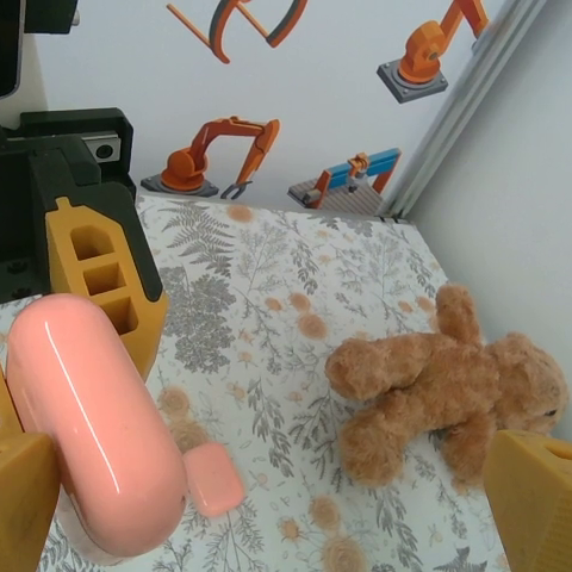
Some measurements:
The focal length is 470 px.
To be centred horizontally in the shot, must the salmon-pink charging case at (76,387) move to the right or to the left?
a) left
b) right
b) right
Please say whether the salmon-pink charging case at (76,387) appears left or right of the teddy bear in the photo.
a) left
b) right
a) left
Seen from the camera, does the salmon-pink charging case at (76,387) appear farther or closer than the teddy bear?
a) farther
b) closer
b) closer
